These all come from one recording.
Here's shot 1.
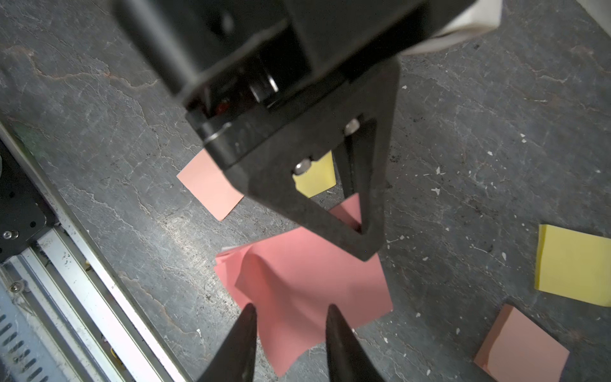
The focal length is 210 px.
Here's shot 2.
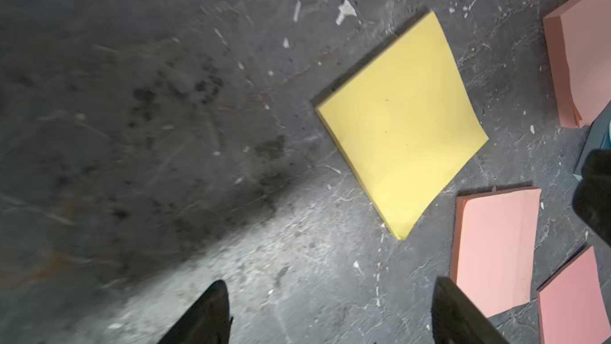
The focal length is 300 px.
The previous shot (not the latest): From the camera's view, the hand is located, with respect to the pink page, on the right.
